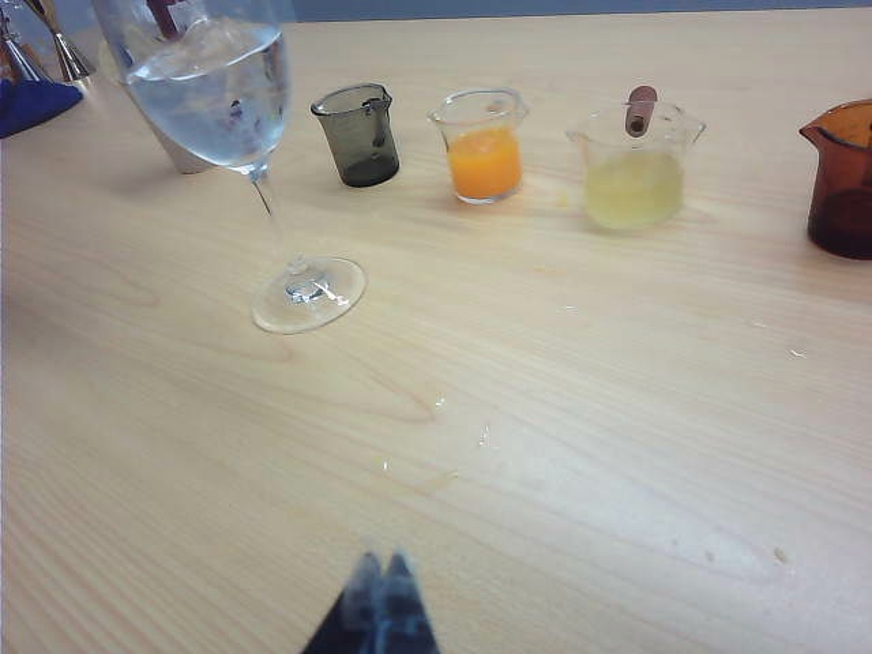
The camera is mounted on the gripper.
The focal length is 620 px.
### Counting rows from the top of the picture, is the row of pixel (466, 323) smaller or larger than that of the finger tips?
smaller

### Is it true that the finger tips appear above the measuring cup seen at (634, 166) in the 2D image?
no

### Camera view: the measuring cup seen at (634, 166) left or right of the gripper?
right

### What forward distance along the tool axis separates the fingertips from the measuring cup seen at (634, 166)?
12.1 inches

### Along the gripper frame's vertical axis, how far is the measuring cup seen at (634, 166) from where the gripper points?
down by 1.3 inches

